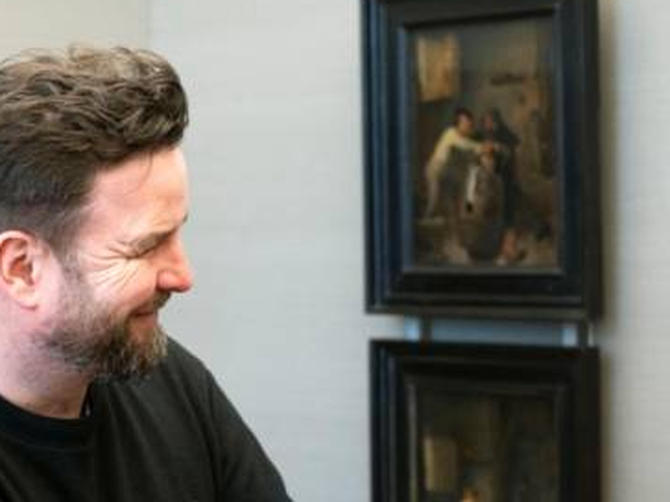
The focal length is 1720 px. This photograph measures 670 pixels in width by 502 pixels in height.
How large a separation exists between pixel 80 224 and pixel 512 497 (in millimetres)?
2641

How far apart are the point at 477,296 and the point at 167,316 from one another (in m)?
1.62

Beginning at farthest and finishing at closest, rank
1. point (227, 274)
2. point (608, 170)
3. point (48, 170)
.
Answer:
point (227, 274) → point (608, 170) → point (48, 170)

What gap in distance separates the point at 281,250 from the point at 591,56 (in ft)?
4.99

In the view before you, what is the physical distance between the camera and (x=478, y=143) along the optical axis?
539cm

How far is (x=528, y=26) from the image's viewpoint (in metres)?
5.28

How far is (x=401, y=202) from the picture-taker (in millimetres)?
5547

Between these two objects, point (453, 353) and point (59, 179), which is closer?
point (59, 179)

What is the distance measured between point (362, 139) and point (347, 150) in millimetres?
290

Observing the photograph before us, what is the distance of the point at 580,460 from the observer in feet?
17.0

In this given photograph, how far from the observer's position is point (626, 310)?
17.2ft

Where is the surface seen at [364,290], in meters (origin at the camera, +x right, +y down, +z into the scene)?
(0.10, 0.13, 5.73)

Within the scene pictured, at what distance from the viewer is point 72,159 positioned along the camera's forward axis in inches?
119

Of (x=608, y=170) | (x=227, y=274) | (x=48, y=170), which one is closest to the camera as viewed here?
(x=48, y=170)

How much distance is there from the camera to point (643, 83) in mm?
5211

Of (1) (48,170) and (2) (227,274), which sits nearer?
(1) (48,170)

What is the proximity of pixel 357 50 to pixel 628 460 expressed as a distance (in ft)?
5.71

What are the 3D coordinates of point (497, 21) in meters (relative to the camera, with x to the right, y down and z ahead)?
(0.49, -0.70, 5.34)

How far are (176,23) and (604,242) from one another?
2.09 metres

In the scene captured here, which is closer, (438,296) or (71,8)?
(438,296)

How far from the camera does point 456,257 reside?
542 cm

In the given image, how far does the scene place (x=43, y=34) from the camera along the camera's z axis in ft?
20.9

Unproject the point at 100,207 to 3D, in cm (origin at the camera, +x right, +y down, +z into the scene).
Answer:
(-42, -8, 305)
